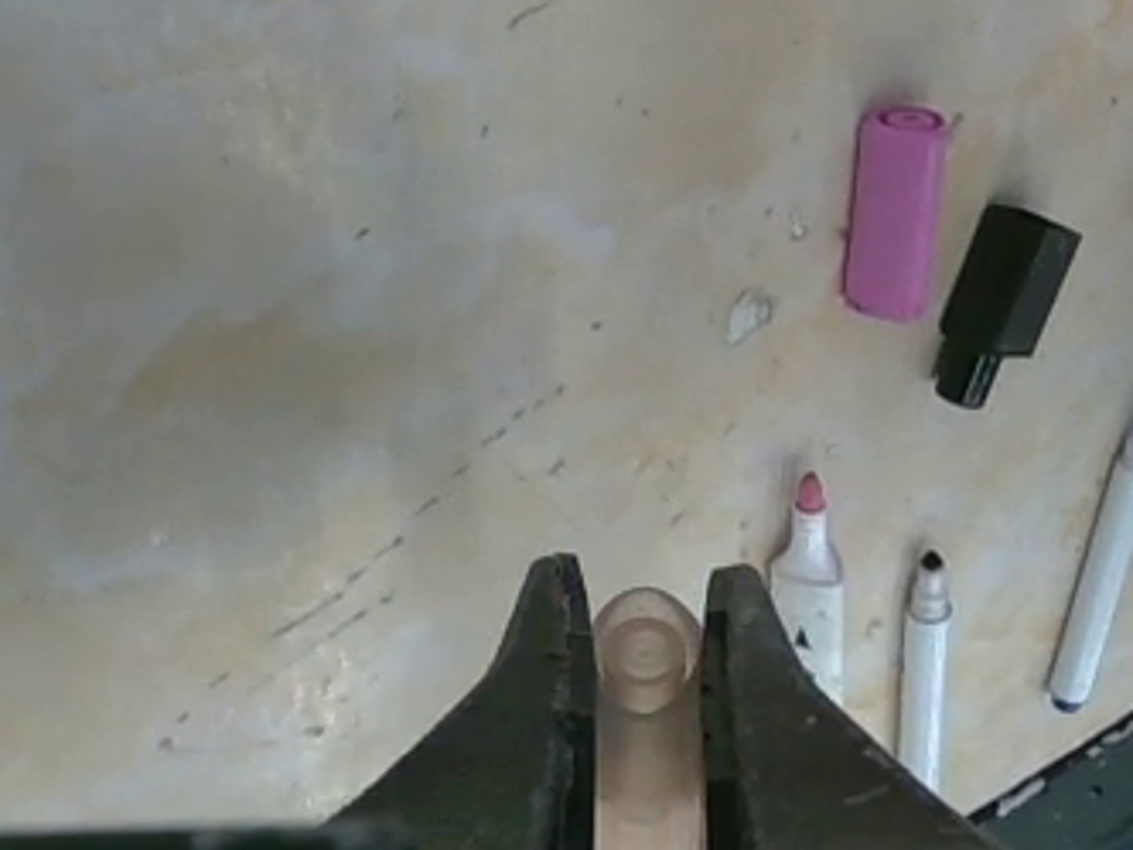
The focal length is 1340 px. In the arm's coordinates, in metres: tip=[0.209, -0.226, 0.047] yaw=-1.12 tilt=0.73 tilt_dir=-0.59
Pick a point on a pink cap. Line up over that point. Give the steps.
Pink cap: pixel (892, 247)
Where the gripper would land: (487, 457)
Error right in the picture ≈ 0.065 m
Error up in the picture ≈ 0.016 m
Picture right, in the arm's axes = (cos(yaw), sin(yaw)) = (cos(-1.12), sin(-1.12)) = (0.436, -0.900)
Picture up, in the arm's axes = (-sin(yaw), cos(yaw)) = (0.900, 0.436)
Move = error right × picture right + error up × picture up = 0.065 × (0.436, -0.900) + 0.016 × (0.900, 0.436) = (0.043, -0.052) m
New position = tip + move = (0.209, -0.226) + (0.043, -0.052) = (0.252, -0.278) m
Distance to move = √(0.043² + (-0.052)²) = 0.067 m
Lined up to begin with (within 0.02 m)? 0.067 ≥ 0.02, so no
